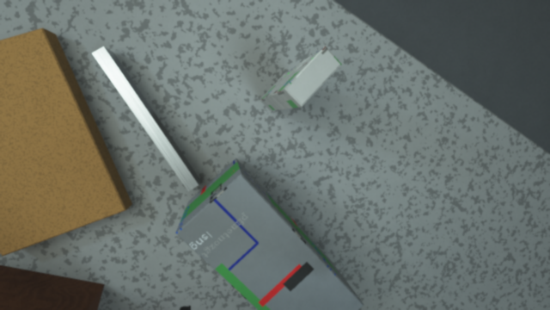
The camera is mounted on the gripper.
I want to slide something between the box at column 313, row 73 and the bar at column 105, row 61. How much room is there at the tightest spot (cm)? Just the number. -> 7
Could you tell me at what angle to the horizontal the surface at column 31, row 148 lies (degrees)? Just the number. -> 0
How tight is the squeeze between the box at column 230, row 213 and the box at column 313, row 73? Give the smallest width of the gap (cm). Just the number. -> 5
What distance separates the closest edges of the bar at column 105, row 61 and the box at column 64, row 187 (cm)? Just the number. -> 2
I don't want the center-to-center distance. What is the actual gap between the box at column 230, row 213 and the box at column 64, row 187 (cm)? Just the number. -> 4
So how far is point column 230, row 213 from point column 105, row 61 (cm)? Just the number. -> 13
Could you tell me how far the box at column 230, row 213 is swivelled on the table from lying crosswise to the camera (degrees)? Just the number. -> 49
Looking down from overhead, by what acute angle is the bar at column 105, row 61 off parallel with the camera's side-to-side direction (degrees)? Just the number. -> 59
